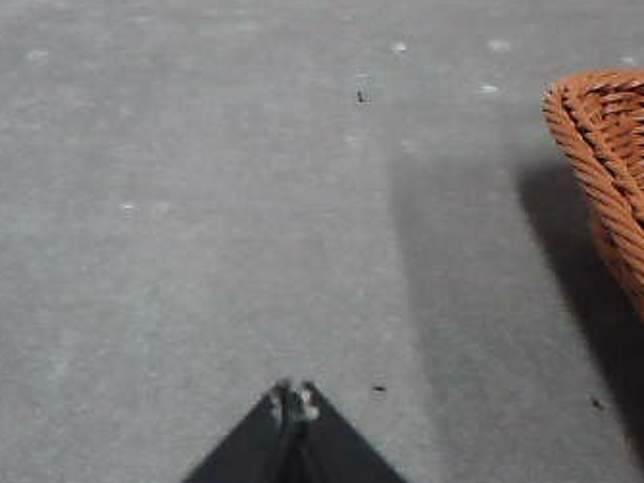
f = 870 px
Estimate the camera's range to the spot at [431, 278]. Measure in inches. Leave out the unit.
14.0
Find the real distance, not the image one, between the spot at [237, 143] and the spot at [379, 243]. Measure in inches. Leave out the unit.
4.5
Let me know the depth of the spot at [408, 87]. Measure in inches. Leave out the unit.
20.2
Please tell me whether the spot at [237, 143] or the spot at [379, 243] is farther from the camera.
spot at [237, 143]
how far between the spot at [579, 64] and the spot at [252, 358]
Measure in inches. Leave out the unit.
13.0
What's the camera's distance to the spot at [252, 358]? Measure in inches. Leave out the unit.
12.3
